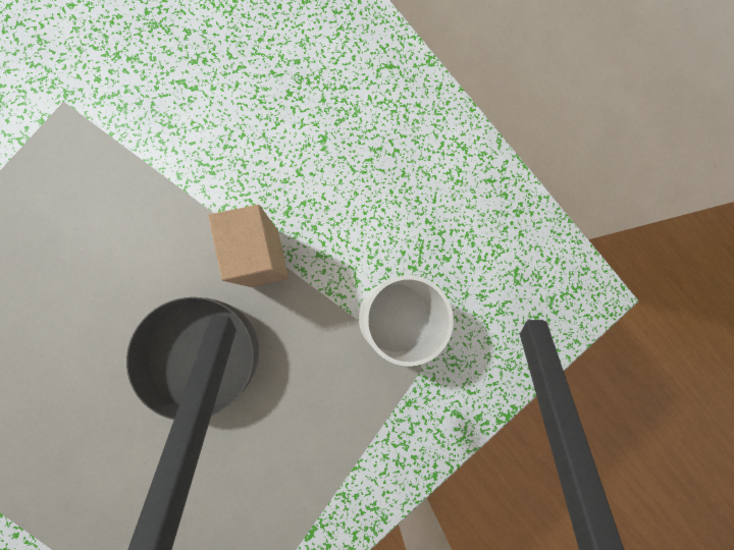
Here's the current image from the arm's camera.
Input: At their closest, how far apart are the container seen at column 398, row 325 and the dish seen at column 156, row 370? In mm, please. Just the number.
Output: 84
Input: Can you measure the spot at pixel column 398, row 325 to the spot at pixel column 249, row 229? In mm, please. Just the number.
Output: 154
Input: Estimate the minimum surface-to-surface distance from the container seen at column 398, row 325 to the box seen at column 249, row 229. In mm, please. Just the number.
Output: 66
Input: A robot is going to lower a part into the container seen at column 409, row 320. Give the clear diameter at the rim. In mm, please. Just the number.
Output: 58
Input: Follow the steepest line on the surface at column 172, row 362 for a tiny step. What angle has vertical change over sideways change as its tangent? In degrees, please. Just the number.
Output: 0
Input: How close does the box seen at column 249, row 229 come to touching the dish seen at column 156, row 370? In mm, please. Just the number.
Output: 20
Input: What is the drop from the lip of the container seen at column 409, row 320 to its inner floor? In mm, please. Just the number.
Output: 62
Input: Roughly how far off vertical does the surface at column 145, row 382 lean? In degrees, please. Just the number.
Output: 3
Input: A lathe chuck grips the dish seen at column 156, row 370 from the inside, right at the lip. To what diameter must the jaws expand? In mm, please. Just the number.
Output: 89
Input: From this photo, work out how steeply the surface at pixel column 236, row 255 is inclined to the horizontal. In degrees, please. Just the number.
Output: 0
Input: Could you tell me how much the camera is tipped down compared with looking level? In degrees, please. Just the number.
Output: 83
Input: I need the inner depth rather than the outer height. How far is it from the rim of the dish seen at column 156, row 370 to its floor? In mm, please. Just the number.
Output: 28
